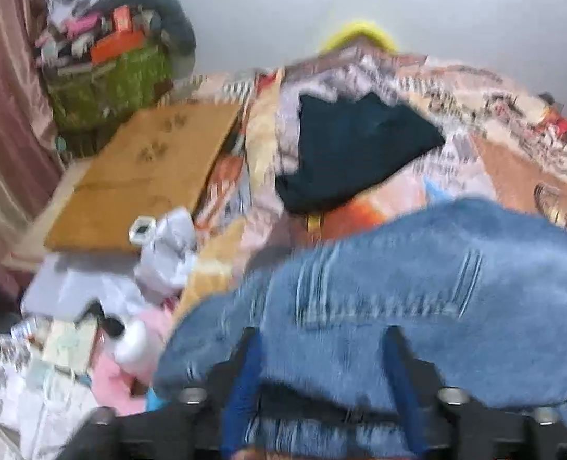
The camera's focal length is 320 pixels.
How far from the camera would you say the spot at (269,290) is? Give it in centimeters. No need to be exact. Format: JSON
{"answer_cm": 22}
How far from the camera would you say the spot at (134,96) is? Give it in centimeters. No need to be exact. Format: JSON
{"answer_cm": 126}
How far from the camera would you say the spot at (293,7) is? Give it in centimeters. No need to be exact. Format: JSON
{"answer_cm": 129}
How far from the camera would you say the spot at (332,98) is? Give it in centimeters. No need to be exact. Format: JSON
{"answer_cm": 71}
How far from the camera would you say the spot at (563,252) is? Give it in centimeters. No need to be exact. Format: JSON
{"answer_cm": 21}
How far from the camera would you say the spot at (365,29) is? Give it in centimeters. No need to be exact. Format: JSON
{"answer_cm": 131}
